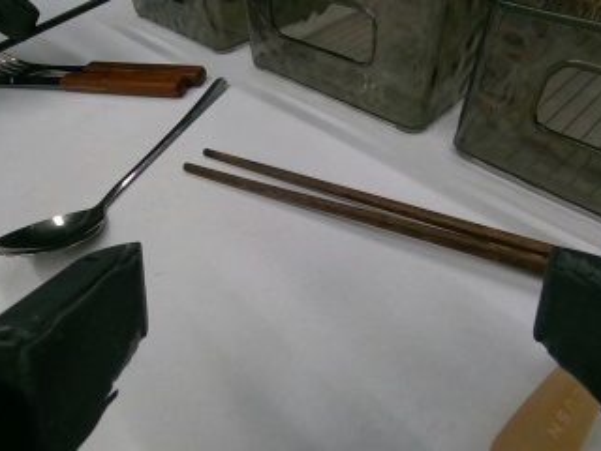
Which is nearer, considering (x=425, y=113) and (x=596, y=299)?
(x=596, y=299)

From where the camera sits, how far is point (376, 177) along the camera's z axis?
0.212m

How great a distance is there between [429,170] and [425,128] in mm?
37

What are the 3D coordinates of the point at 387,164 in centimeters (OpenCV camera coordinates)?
(4.7, -3.3, 21.9)

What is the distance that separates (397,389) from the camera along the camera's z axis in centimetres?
13.8

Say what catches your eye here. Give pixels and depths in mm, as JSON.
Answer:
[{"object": "spoon", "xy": [55, 230], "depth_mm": 188}, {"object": "tan strip", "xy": [549, 423], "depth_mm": 122}]

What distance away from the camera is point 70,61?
0.344m

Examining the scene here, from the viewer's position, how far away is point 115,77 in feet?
0.959

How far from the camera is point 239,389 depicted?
0.142m

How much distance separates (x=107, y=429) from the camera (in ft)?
0.446

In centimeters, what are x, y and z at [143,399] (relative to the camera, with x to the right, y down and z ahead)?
(-5.5, 6.1, 14.2)

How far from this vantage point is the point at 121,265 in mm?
72

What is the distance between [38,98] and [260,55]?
0.169 m

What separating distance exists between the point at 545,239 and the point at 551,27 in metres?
0.086

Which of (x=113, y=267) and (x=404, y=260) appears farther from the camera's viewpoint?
(x=404, y=260)

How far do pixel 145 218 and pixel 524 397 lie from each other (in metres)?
0.178

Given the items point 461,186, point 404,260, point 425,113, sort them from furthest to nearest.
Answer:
point 425,113
point 461,186
point 404,260

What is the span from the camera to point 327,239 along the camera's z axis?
0.611ft
